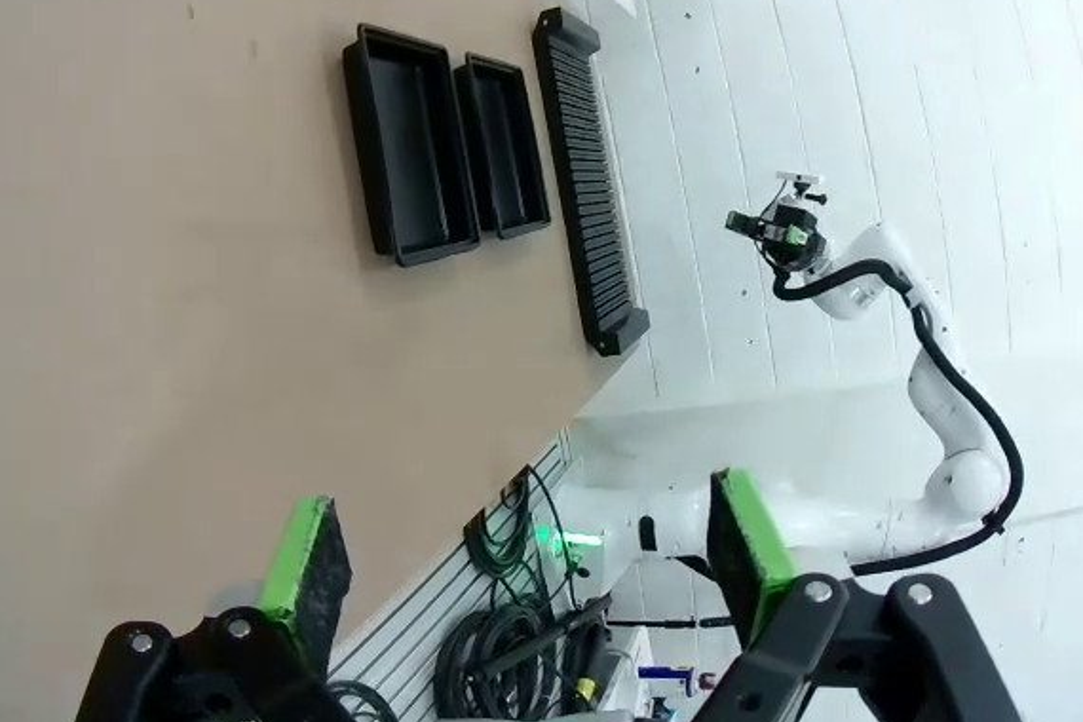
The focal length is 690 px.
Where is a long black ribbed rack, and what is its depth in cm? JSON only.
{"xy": [567, 40], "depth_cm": 91.5}
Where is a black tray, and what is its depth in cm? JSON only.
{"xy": [398, 76], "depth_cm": 57.0}
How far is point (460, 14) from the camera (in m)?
0.698
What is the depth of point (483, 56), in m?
0.674
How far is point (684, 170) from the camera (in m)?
2.028
